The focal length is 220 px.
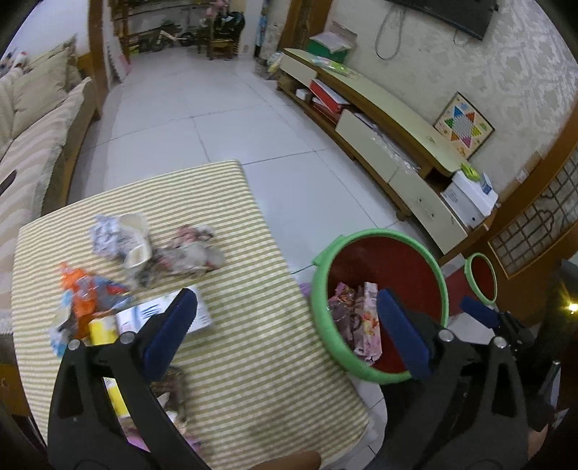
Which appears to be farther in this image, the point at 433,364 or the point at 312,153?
the point at 312,153

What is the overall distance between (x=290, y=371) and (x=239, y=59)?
3145mm

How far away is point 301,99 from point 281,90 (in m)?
0.401

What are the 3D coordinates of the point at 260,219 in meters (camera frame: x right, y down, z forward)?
(-0.044, -0.011, 0.347)

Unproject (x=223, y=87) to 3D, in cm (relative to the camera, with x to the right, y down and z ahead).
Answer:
(-56.1, -120.4, 159.7)

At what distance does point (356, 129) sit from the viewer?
3.732ft

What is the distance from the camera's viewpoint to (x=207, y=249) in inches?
9.97

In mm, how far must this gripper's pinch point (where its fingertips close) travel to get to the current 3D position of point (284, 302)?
163

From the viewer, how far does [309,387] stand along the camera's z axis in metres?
0.221

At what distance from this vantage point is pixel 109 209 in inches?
11.39

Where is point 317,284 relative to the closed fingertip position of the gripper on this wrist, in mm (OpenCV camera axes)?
(38, 39, 147)

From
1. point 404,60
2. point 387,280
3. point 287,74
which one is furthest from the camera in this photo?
point 287,74

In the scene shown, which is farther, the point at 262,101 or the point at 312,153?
the point at 262,101

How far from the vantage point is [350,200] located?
42.38 inches

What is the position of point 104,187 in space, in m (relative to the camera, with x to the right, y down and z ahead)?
(-0.912, -0.195, 0.815)

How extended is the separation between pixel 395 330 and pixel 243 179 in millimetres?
355

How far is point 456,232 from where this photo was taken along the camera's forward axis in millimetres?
803

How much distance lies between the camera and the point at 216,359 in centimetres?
22.0

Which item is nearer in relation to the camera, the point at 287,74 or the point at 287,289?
the point at 287,289

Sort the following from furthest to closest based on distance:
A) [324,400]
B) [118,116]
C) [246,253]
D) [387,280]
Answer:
[118,116]
[387,280]
[246,253]
[324,400]

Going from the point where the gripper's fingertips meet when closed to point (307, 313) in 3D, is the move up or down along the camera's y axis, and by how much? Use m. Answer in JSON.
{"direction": "down", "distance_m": 0.081}

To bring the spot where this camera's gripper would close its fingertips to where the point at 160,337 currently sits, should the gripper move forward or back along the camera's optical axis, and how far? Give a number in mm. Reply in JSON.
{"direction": "back", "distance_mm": 62}

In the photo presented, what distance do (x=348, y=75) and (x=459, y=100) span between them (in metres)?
0.724

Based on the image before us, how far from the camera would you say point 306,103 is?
4.698 feet

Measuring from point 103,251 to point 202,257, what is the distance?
14.8 centimetres

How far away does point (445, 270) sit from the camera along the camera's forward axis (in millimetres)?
953

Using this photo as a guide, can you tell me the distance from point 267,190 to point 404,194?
68.9cm
